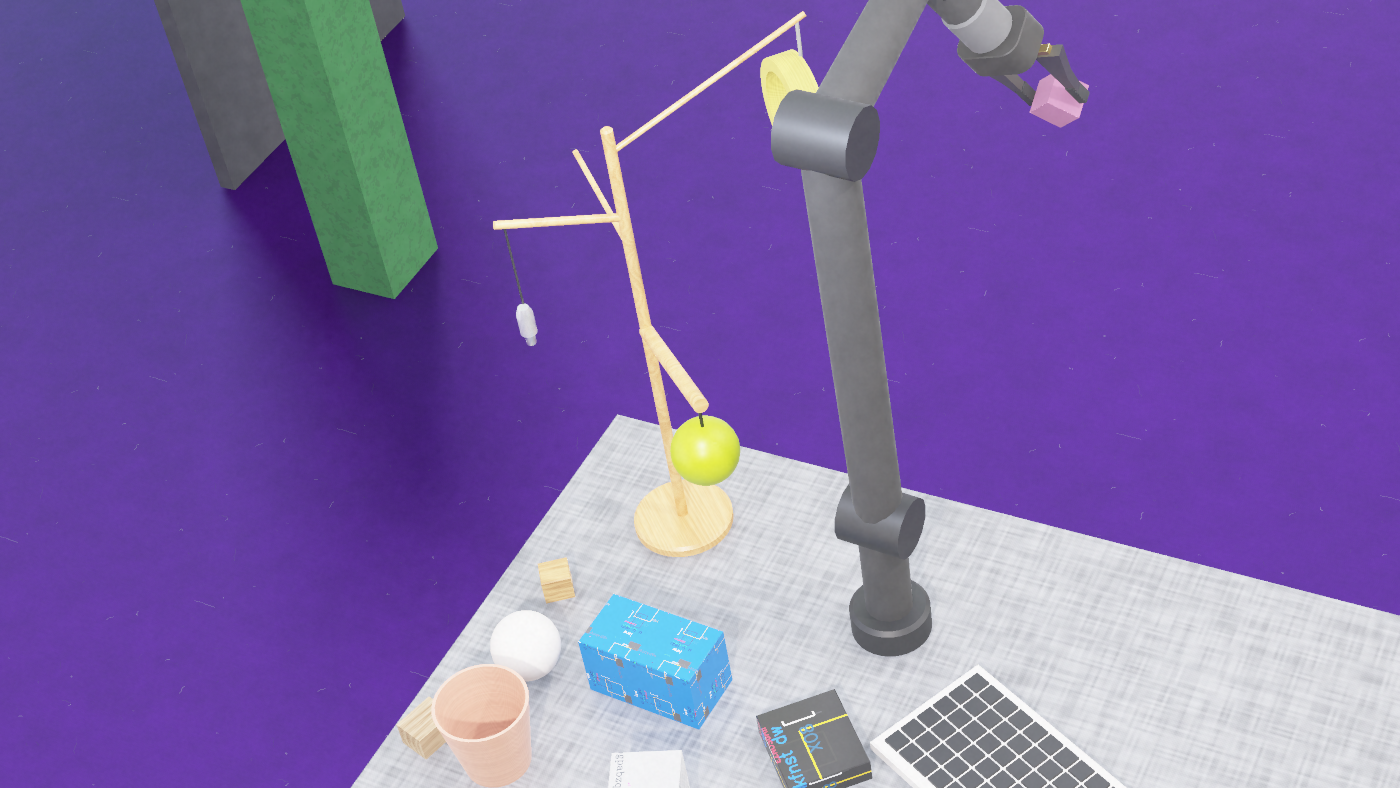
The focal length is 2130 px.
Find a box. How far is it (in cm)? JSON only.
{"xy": [814, 744], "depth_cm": 188.3}
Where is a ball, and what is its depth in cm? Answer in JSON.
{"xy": [526, 644], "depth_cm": 197.0}
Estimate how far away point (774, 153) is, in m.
1.594
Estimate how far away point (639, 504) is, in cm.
214.8
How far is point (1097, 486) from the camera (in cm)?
310.9
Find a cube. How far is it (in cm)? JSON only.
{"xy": [556, 580], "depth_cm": 206.5}
